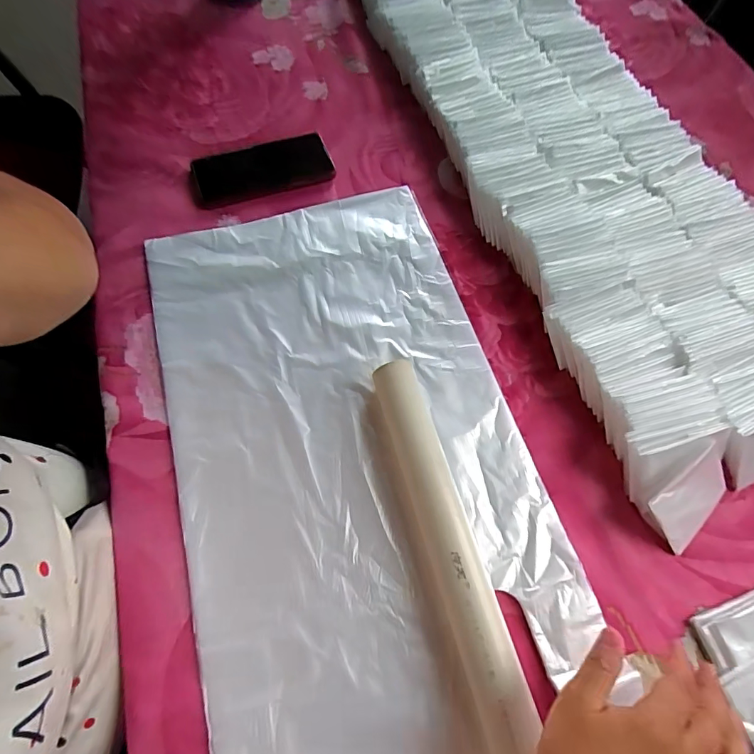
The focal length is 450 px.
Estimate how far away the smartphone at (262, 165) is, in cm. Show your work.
Edges: (191, 186), (329, 155)
Physical span across the view ≈ 17.7 cm
Span in pixels = √((329 - 191)² + (186 - 155)²) = 141 px
Depth = focal length · physical span / span in pixels = 450 · 17.7 / 141 = 56.5 cm
